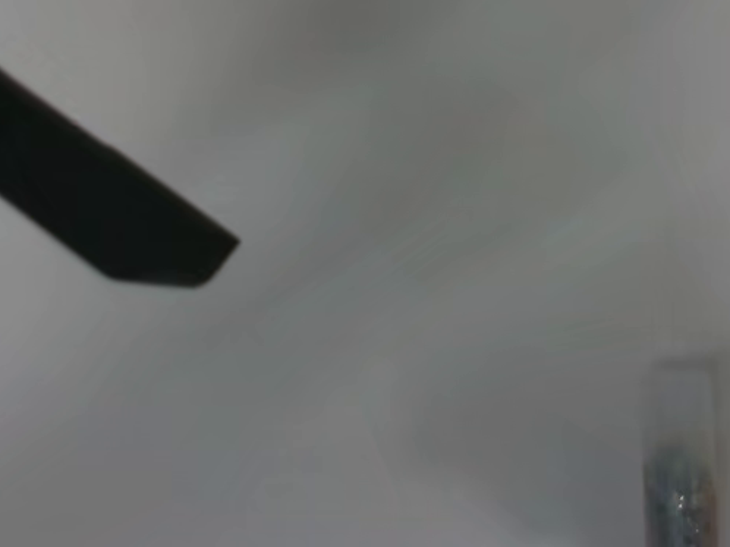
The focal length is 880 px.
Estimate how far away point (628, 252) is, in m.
0.207
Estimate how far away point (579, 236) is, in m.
0.210
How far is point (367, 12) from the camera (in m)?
0.227
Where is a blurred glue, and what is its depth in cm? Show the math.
Location: (676, 459)
Edge pixels: (643, 454), (715, 453)
Size in pixels = √((715 - 643)² + (454 - 453)²) = 72 px
True size ≈ 1.6 cm
Distance from the camera = focal length × true size / size in pixels = 880 × 1.6 / 72 = 19.6 cm
